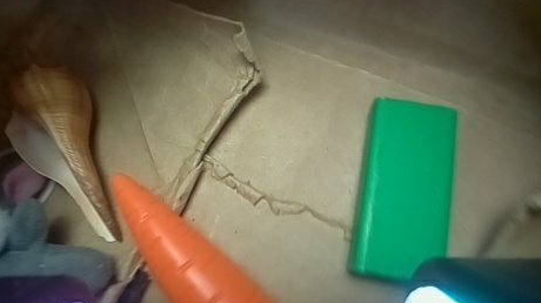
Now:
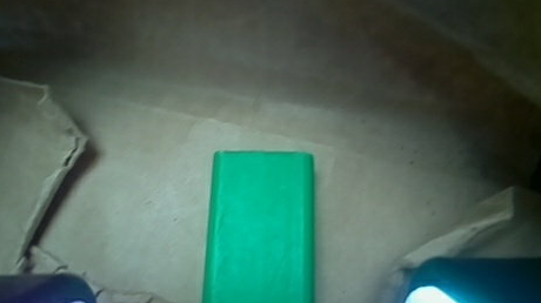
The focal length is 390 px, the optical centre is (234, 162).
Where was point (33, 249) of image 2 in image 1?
[206, 157]
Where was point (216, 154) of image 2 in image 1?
[377, 99]
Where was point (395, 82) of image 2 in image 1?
[528, 62]
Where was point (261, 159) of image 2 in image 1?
[416, 107]
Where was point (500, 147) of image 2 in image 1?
out of view
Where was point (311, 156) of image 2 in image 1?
[456, 112]
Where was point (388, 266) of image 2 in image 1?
[501, 212]
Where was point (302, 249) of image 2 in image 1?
[444, 183]
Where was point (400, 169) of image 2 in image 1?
[519, 135]
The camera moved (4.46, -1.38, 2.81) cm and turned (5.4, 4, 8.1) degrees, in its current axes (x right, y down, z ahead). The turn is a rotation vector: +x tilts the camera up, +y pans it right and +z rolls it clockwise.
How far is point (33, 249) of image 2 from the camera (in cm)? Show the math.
In image 1: (206, 157)
Lens distortion: small
With the camera's turn undone = (206, 157) rotated by (-5.4, -4, -8.1) degrees = (181, 200)
Disparity in x = 181 - 33 = 148 px
Pixels from centre = 181 - 234 = -53 px
Depth = (focal length × move right - pixels from centre × move ahead) / disparity = (390 × 4.46 - (-53) × 2.81) / 148 = (1739.4 - (-148.93)) / 148 = 1888.33 / 148 = 12.8 cm
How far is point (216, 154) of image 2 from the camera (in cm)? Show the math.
In image 1: (377, 99)
Lens distortion: small
With the camera's turn undone = (377, 99) rotated by (-5.4, -4, -8.1) degrees = (338, 120)
Disparity in x = 338 - 216 = 122 px
Pixels from centre = 338 - 234 = 104 px
Depth = (focal length × move right - pixels from centre × move ahead) / disparity = (390 × 4.46 - 104 × 2.81) / 122 = (1739.4 - 292.24) / 122 = 1447.16 / 122 = 11.9 cm
